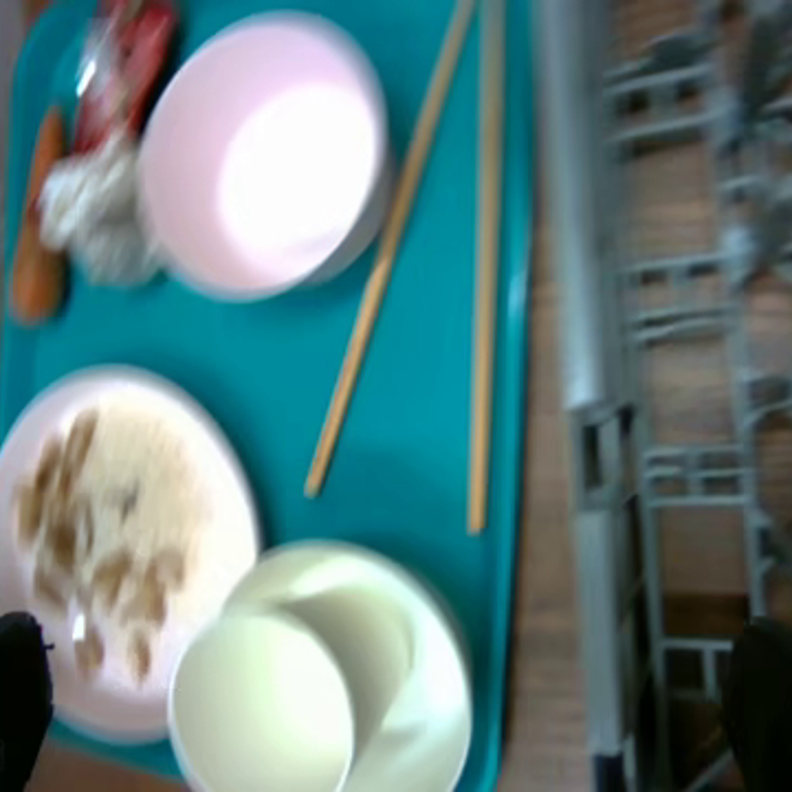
- Which one is the hand closer to, the teal tray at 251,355 or the plate at 111,707?
- the teal tray
- Find the distance between the thin chopstick at 423,135 and the camera. In mm, please. A rough figure will do.
- 319 millimeters
- In the picture from the camera on the wrist, what's the up/down difference between the thin chopstick at 423,135 and the gripper's direction line, in mm? A rough figure will do.
- 44 millimeters up
- Which horizontal and vertical shift centers the end effector on the grey rack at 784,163, in mm? A rough figure will do.
- 143 millimeters right and 40 millimeters up
